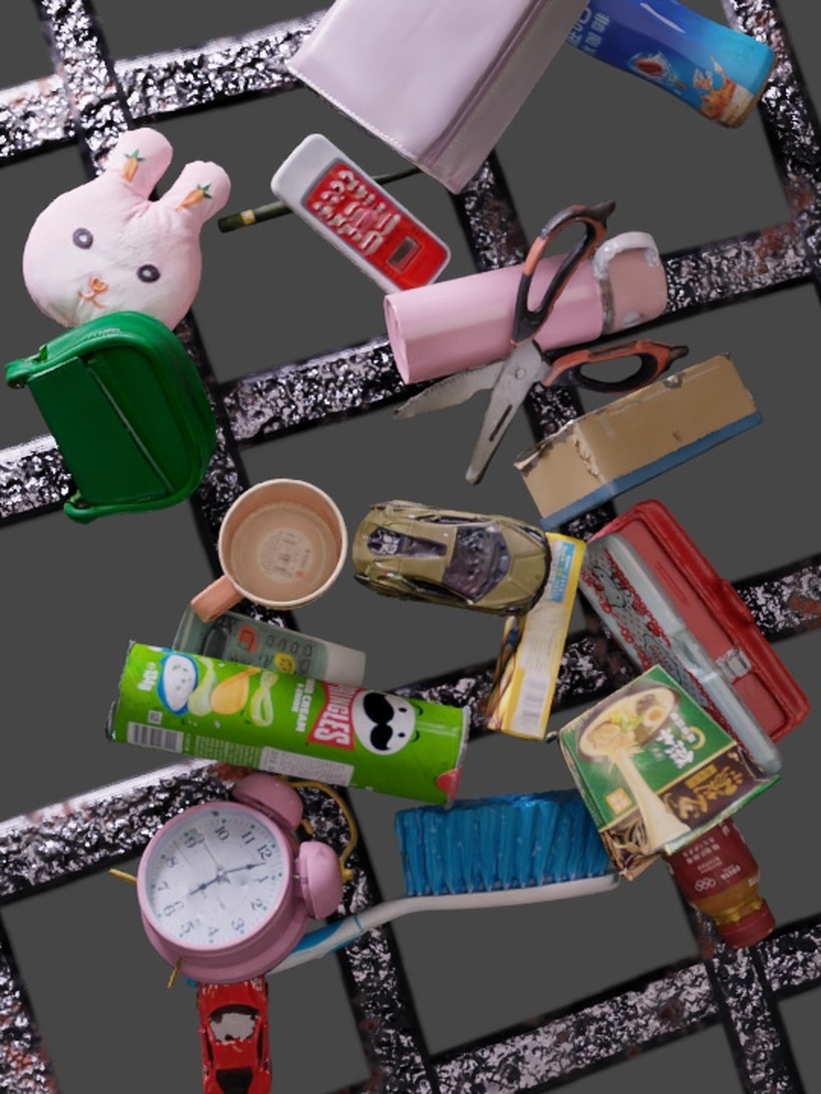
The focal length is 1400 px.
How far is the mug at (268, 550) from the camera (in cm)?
94.9
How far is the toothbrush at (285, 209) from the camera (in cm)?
102.6
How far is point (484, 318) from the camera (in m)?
0.96
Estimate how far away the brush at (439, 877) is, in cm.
97.1
